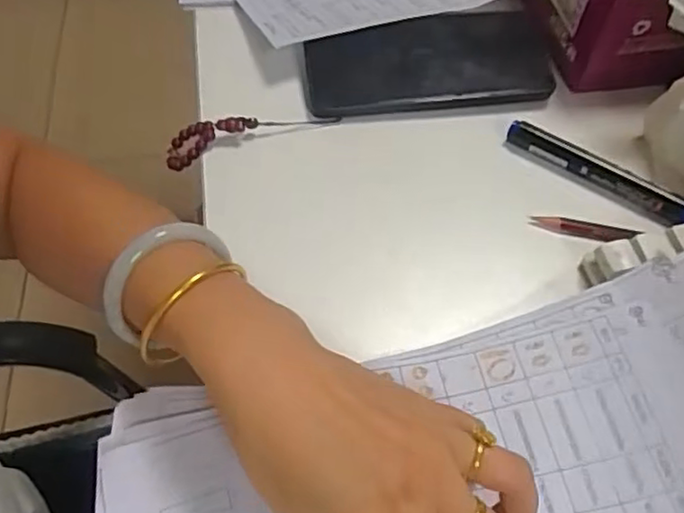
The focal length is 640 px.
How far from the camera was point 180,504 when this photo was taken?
0.931 feet

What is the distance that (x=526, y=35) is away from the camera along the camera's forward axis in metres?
0.455

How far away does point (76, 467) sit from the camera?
0.529 metres

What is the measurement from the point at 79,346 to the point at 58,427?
132mm

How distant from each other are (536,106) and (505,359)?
0.648ft

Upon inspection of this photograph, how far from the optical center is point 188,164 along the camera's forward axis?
16.24 inches

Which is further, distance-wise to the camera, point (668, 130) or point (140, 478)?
point (668, 130)

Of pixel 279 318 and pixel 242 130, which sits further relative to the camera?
pixel 242 130

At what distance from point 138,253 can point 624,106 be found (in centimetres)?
34.4

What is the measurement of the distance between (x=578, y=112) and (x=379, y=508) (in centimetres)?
32.1

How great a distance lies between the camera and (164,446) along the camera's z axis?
0.298 m

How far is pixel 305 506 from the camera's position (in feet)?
0.787

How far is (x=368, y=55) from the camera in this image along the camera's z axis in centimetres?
43.8

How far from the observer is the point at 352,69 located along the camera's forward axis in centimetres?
43.2

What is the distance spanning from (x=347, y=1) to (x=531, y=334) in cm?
29.2

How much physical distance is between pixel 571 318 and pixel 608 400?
0.045m

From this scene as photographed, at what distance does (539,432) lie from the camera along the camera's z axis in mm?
305

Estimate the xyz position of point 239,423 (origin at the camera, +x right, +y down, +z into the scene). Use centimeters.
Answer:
(-3.9, 6.3, 24.2)

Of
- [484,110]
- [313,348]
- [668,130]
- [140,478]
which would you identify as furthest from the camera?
[484,110]

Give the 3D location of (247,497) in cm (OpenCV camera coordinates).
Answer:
(-4.3, 10.9, 28.8)

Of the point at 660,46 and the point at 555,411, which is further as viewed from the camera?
the point at 660,46

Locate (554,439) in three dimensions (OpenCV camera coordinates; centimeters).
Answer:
(10.0, 8.6, 30.3)

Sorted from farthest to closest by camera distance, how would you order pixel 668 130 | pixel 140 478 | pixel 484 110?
pixel 484 110, pixel 668 130, pixel 140 478
